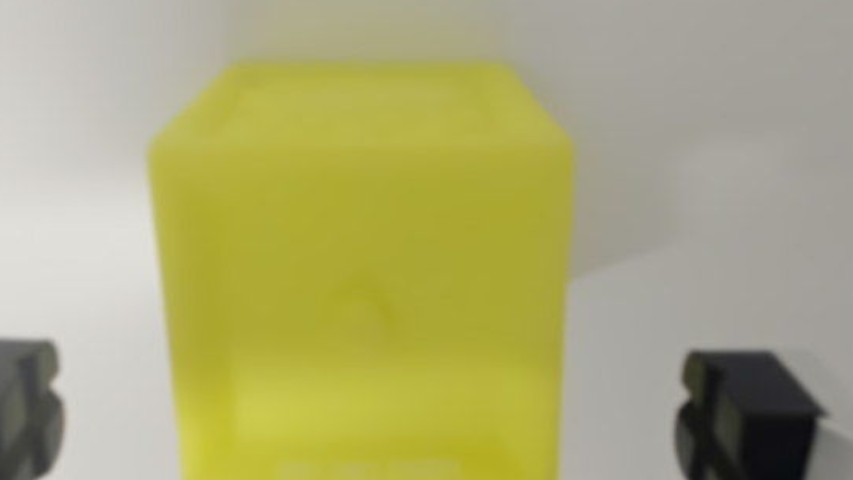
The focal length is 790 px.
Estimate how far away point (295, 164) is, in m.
0.096
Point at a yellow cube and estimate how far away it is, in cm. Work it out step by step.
Position in the image: (362, 218)
Edge pixels: (163, 282), (564, 280)
Span in pixels = √((564 - 163)² + (282 - 280)²) = 401 px
Physical span ≈ 5.2 cm
Distance from the camera = focal length × physical span / span in pixels = 790 × 5.2 / 401 = 10.2 cm
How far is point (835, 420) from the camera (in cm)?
8.8
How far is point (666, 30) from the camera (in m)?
0.144
